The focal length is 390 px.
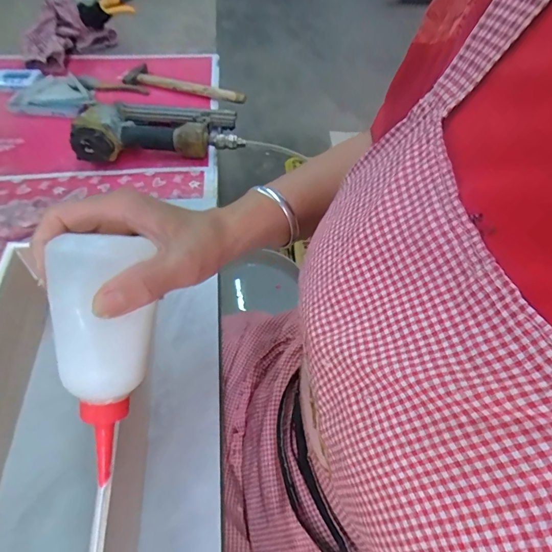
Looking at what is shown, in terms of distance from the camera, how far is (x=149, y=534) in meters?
0.315

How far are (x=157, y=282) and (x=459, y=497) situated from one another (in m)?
0.182

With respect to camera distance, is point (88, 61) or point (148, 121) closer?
point (148, 121)

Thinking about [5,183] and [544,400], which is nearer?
[544,400]

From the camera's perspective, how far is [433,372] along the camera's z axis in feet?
0.526

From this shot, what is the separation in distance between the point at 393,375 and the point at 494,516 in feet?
0.193

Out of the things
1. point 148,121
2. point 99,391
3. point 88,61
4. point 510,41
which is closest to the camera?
point 510,41

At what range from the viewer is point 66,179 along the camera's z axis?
0.599 m

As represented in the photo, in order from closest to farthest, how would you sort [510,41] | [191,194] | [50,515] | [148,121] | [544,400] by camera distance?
1. [544,400]
2. [510,41]
3. [50,515]
4. [191,194]
5. [148,121]

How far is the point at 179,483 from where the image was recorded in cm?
33.8

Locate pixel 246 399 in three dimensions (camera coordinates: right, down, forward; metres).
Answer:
(-0.036, 0.150, 0.475)

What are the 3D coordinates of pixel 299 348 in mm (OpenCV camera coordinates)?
(26, 82, 444)

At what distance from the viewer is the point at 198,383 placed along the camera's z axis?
0.394 metres

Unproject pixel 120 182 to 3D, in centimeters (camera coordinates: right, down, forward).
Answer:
(-23.7, -14.3, 60.0)

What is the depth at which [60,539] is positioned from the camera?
0.313 m

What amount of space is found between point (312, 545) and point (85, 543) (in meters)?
0.184

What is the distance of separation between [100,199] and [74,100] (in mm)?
605

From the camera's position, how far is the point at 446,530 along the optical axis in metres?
0.145

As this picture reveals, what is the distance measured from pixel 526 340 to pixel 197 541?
11.71 inches

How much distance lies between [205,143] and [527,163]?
52.4 centimetres

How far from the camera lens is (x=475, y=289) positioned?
0.163m

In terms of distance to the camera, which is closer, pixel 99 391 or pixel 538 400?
pixel 538 400

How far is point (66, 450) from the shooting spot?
0.341m
